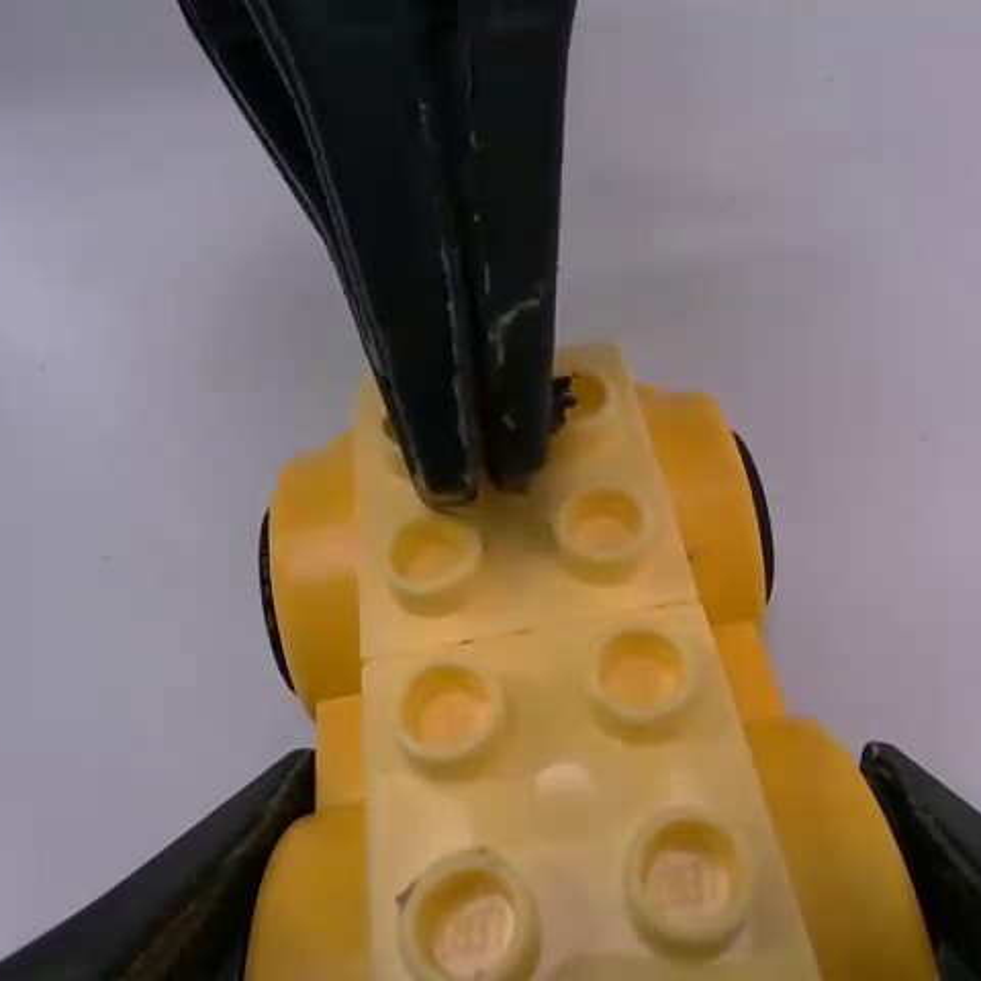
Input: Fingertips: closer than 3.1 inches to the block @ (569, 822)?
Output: Yes
